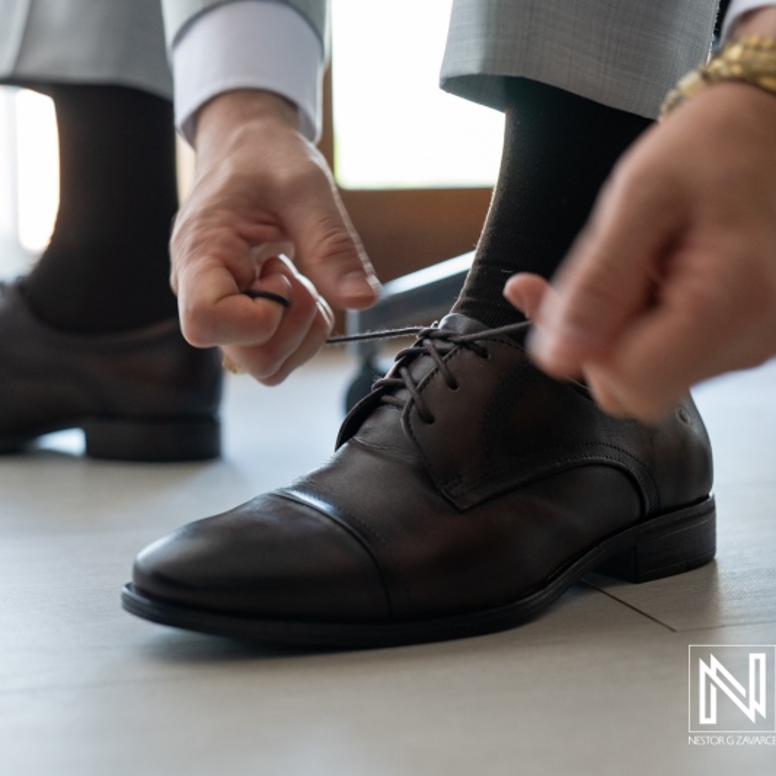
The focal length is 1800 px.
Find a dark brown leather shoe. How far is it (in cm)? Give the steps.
Position in the image: (441, 511)
Edge pixels: (123, 594), (703, 441)
Span in pixels = sqrt((703 - 123)^2 + (594 - 441)^2) = 600 px
Actual span ≈ 26.3 cm
Depth = focal length * actual span / span in pixels = 1800 * 26.3 / 600 = 78.9 cm
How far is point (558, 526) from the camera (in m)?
0.80
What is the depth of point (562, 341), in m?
0.61
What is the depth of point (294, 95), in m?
0.93
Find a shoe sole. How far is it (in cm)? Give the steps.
Position in the image: (607, 558)
Edge pixels: (127, 610), (712, 549)
Span in pixels = sqrt((712 - 127)^2 + (610 - 549)^2) = 588 px
Actual span ≈ 26.2 cm
Depth = focal length * actual span / span in pixels = 1800 * 26.2 / 588 = 80.2 cm
